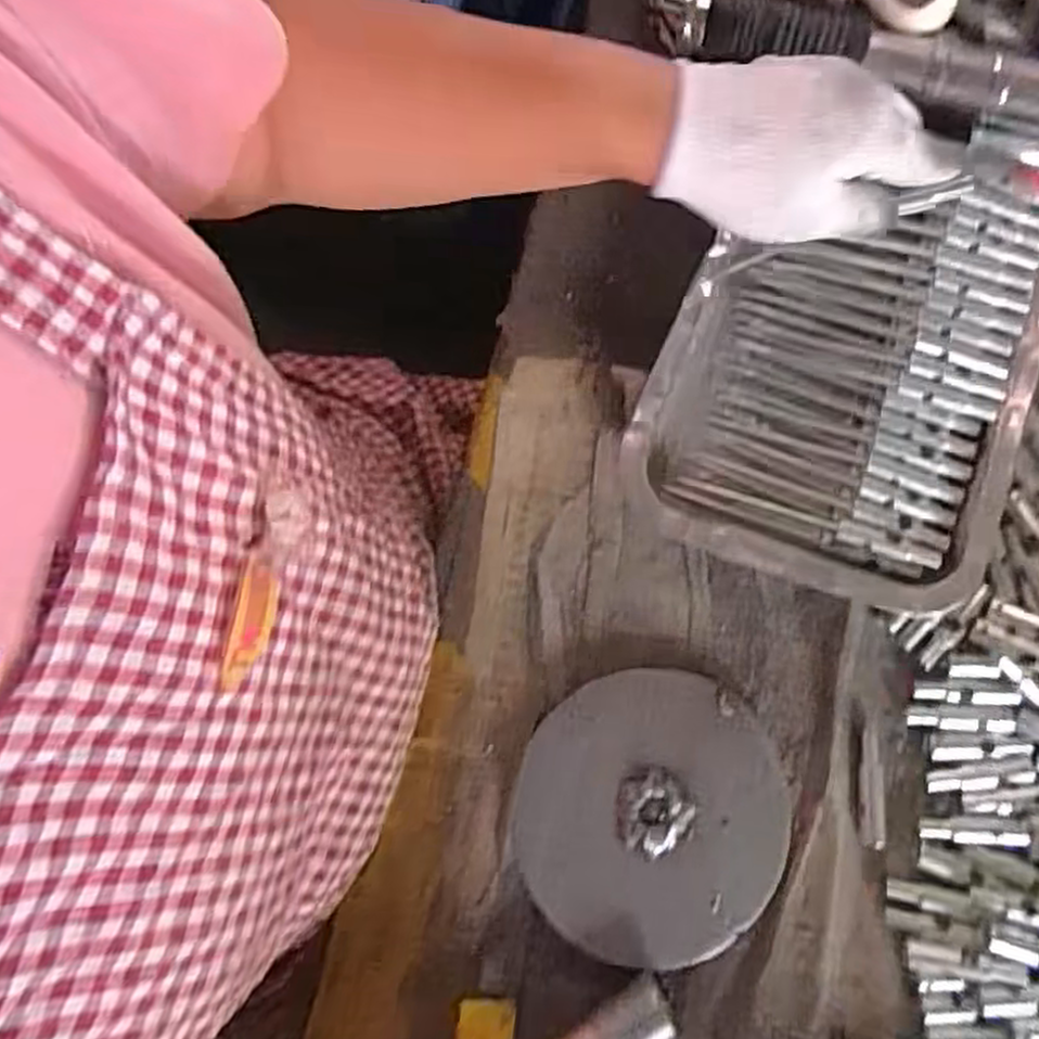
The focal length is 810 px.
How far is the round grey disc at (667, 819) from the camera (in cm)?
37.7
